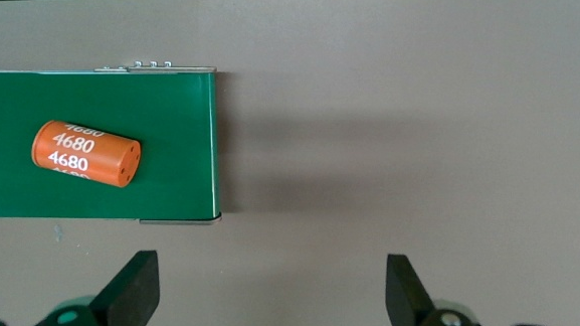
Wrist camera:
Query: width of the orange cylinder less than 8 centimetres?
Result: Yes.
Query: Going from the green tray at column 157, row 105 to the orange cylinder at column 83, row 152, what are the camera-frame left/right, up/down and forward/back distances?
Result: Left 6.3 centimetres, down 4.5 centimetres, back 1.6 centimetres.
